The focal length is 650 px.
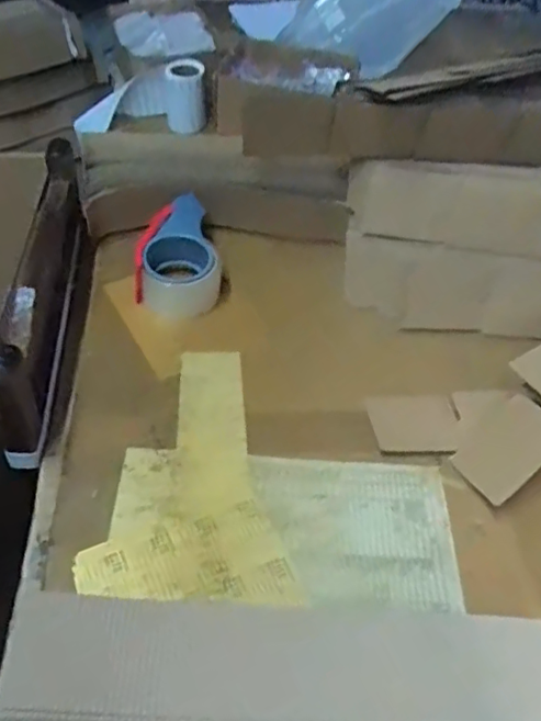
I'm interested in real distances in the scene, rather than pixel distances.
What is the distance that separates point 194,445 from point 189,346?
0.130 metres

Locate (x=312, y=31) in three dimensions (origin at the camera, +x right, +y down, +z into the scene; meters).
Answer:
(0.067, -0.531, 1.049)

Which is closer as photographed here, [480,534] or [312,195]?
[480,534]

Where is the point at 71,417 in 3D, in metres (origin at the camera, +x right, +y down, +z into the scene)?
(-0.197, 0.057, 0.635)

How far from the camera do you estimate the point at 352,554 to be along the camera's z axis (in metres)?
0.558

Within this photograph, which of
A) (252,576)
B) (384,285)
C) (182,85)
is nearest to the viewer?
(252,576)

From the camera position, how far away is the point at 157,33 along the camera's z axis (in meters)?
0.948

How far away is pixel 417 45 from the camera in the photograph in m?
1.037

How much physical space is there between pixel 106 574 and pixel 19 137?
115.4 centimetres

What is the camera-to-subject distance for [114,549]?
54.2cm

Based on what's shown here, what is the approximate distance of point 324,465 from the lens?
618mm

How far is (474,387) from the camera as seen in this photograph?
690mm

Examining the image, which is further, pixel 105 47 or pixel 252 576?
pixel 105 47

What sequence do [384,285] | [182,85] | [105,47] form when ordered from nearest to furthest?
[384,285] → [182,85] → [105,47]

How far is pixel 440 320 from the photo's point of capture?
0.731m

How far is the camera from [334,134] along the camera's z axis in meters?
0.695

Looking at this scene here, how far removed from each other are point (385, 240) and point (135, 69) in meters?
0.522

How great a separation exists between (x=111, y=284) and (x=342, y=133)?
314mm

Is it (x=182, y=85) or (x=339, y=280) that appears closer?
(x=339, y=280)

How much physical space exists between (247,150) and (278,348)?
227 mm

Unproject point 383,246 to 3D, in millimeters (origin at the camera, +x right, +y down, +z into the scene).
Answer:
(130, -131, 747)

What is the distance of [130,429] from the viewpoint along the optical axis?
0.632 meters

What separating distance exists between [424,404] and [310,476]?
14.5 centimetres
